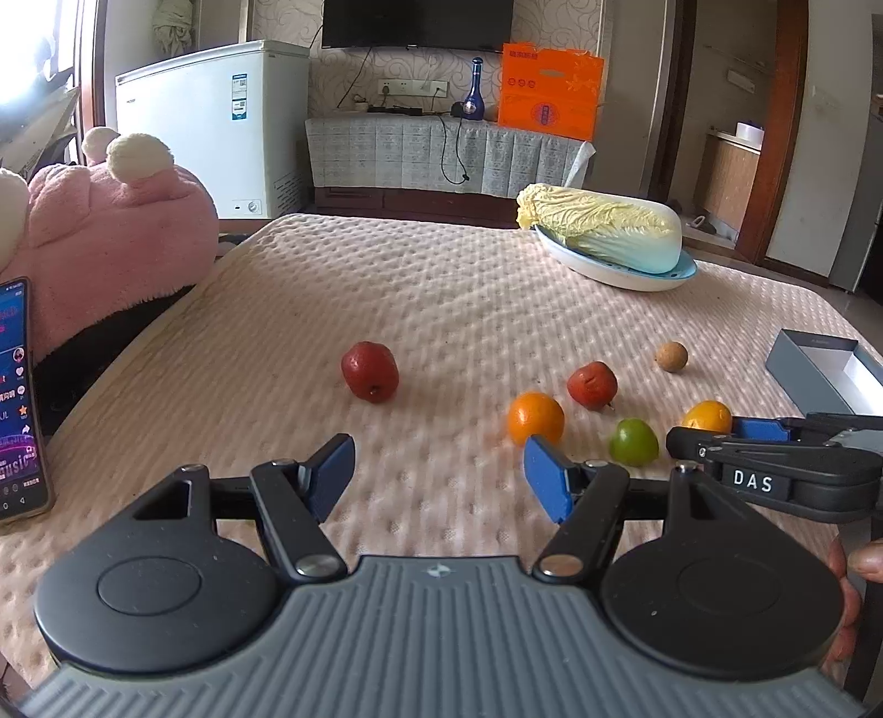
Operator: The pink plush toy at column 102, row 238 is the target. Which way does the small brown fruit at column 669, row 355 have to move in the image to reach it, right or left?
Robot: left
Operator: In the photo, is the red fruit at column 369, row 367 further right or further left than the small brown fruit at column 669, row 355?
Robot: left
Operator: Based on the photo, is the red fruit at column 369, row 367 too wide to grip with fingers that open to 5 centimeters?
Robot: nope
Operator: Which direction, right or left, gets the green fruit at column 633, row 442 over to the red fruit at column 369, row 367?
Robot: left
Operator: With respect to the picture, does the green fruit at column 633, row 442 head down or up to reach the pink plush toy at column 102, row 238?
Robot: up
